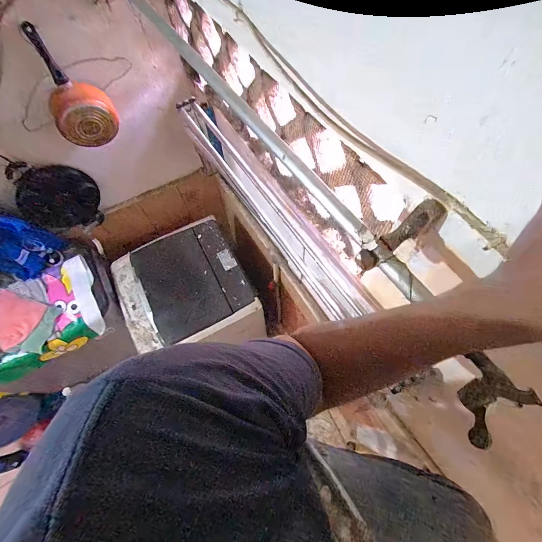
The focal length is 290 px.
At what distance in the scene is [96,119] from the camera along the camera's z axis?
980mm

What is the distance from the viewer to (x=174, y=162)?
1.376 meters

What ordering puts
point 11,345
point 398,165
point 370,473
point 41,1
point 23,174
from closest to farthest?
point 398,165, point 370,473, point 41,1, point 23,174, point 11,345

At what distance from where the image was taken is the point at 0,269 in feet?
3.964

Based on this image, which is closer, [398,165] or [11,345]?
[398,165]

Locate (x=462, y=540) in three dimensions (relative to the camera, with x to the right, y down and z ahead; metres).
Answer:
(0.311, 0.439, 0.466)

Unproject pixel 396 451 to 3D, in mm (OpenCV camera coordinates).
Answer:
(502, 721, 1143)

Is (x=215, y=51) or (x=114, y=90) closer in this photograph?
(x=215, y=51)

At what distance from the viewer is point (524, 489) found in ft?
1.752

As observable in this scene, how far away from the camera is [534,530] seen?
583mm

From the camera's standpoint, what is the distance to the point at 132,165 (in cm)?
125.0

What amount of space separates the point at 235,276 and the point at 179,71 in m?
0.839

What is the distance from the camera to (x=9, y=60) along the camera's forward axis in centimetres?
85.5

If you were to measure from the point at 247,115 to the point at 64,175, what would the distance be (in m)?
1.101

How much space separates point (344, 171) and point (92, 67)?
878 millimetres

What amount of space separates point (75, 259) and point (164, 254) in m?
0.388

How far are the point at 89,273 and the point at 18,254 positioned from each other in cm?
26.6

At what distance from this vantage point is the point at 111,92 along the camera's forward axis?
0.967 m

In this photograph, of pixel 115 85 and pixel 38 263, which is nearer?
pixel 115 85

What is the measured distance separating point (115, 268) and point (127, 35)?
3.021 feet

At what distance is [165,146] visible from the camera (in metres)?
1.271

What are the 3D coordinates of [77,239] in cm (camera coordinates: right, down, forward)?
(-89.7, -14.7, 132.6)

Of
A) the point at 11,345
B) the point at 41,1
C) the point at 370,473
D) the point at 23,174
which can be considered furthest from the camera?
the point at 11,345
